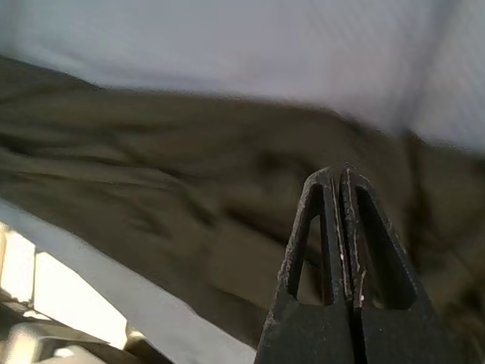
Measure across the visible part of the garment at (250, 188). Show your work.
Physical size ≈ 20.4 cm
Opposite edges: (226, 330), (265, 103)
Apparent size = √((265 − 226)² + (330 − 103)²) = 230 px
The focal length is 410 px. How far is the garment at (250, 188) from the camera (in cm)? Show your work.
Depth = focal length × physical size / apparent size = 410 × 20.4 / 230 = 36.4 cm
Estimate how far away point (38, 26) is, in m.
0.444
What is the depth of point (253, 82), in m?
0.345
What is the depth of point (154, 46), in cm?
38.7
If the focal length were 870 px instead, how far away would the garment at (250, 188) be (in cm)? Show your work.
Depth = focal length × physical size / apparent size = 870 × 20.4 / 230 = 77.2 cm
